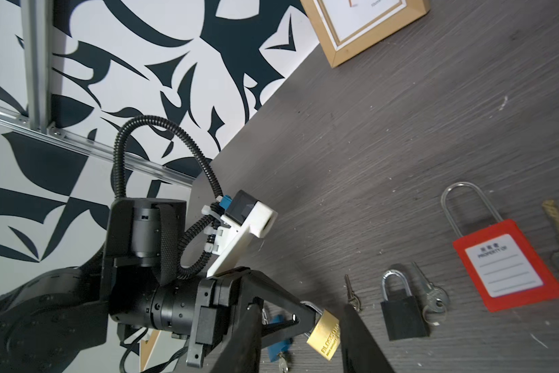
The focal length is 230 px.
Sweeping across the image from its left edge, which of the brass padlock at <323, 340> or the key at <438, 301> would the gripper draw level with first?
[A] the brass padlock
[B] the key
A
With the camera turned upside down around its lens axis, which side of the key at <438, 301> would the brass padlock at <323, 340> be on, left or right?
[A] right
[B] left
A
